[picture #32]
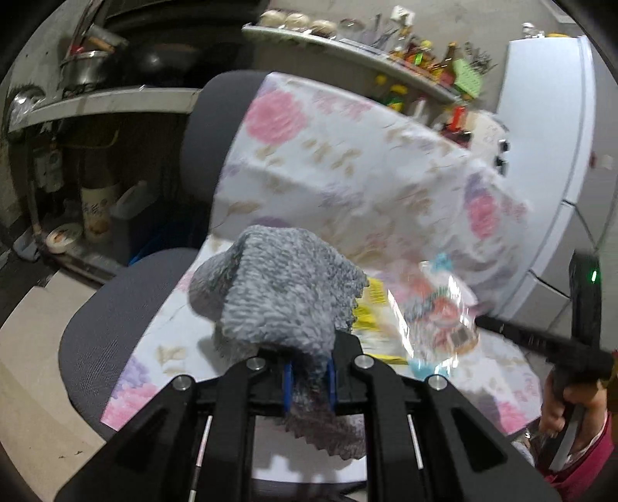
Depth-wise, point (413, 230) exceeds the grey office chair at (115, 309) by twenty-one centimetres.
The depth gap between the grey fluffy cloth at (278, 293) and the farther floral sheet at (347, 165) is twenty-eight centimetres.
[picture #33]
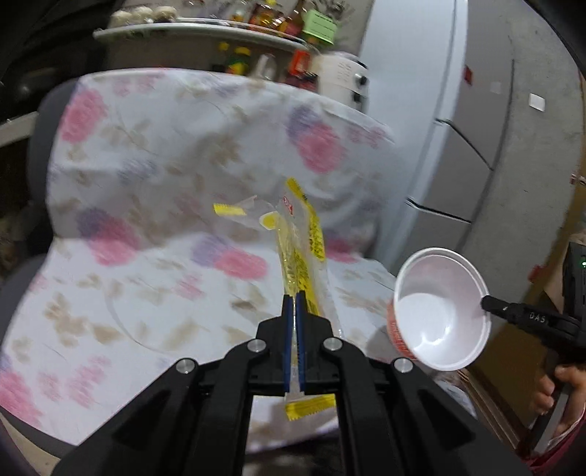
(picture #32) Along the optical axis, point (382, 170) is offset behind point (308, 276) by twenty-seven centimetres.
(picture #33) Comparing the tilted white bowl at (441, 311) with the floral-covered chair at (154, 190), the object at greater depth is the floral-covered chair.
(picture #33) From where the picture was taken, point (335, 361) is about seven centimetres away.
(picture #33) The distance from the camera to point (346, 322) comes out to thirty-four centimetres.
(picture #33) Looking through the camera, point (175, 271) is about thirty-four centimetres away.
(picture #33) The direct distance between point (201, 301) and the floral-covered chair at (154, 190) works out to twenty centimetres.
